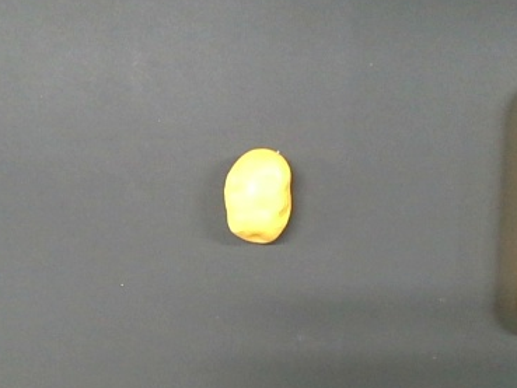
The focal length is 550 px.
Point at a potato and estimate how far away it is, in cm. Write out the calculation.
Position in the image: (259, 196)
Edge pixels: (257, 149), (257, 243)
Span in pixels = 243 - 149 = 94 px
Actual span ≈ 9.3 cm
Depth = focal length * actual span / span in pixels = 550 * 9.3 / 94 = 54.4 cm
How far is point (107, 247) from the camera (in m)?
0.592
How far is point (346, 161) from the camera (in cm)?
56.0
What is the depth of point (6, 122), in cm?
57.2
